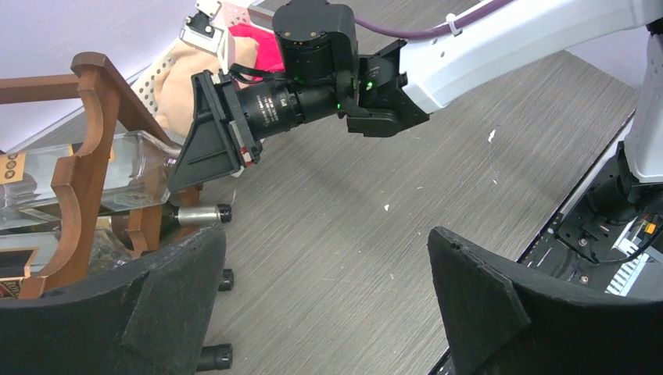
**Question:** Say the depth of point (501, 117). [mm]
**Answer:** The camera is separated from point (501, 117) by 602 millimeters.

**Question:** If you stretched a string from point (520, 302) straight to point (39, 164), how long would it be in mm?
**Answer:** The estimated distance from point (39, 164) to point (520, 302) is 436 millimeters.

**Question:** Give an estimate of the distance between point (628, 54) and point (501, 117). [mm]
**Answer:** Between point (628, 54) and point (501, 117), the distance is 280 millimeters.

**Question:** Camera-to-point (39, 164) range in mm?
**Answer:** Point (39, 164) has a depth from the camera of 342 millimeters.

